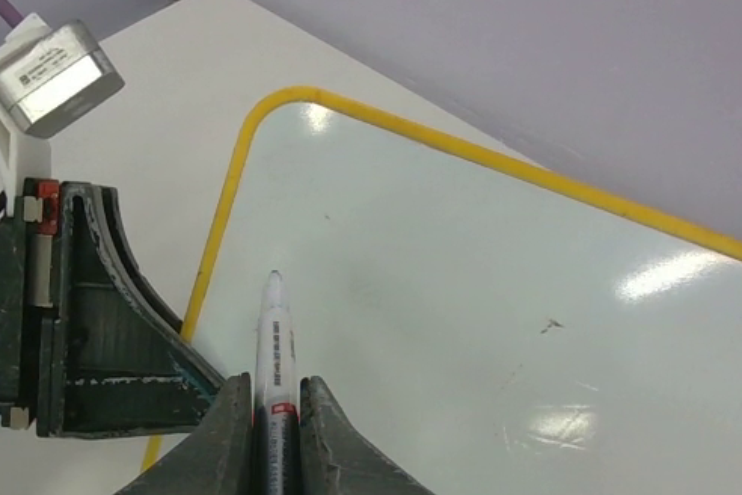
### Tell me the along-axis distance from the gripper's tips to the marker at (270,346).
1.7 centimeters from the fingertips.

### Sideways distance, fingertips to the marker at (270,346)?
0.2 centimeters left, roughly.

